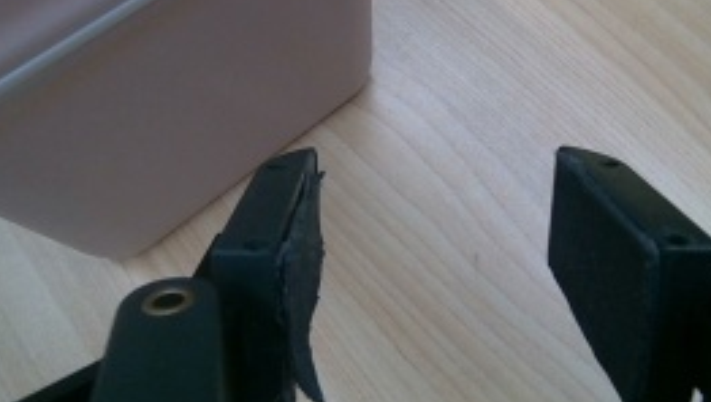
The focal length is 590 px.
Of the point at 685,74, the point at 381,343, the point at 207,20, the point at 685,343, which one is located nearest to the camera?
the point at 685,343

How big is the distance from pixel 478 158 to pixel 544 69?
0.182 feet

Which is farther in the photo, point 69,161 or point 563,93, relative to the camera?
point 563,93

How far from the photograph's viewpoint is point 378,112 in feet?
0.87

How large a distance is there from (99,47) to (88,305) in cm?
14.1

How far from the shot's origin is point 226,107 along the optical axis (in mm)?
201

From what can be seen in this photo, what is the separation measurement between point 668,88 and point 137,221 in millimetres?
235

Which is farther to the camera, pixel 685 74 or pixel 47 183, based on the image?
pixel 685 74

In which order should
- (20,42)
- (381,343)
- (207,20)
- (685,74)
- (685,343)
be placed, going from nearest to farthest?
(685,343), (20,42), (207,20), (381,343), (685,74)

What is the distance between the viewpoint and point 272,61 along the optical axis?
0.20 m

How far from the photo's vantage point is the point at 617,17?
27.2 centimetres

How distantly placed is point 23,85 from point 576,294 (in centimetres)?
12.4

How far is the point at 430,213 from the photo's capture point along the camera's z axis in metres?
0.25

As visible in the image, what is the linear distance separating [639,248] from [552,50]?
21.9cm

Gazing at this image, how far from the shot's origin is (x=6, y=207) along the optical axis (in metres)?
0.18

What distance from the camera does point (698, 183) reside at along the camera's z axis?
0.804ft

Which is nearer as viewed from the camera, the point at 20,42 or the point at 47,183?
the point at 20,42

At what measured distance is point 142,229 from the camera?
0.760 feet

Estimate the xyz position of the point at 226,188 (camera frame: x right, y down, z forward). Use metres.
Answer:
(-0.054, -0.006, 0.251)

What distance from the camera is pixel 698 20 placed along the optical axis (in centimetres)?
26.8

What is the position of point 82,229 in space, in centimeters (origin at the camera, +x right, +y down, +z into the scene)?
(-9.3, 0.9, 20.8)

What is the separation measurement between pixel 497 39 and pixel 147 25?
17.8 cm

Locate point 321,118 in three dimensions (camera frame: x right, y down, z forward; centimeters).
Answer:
(-1.4, -3.7, 25.8)
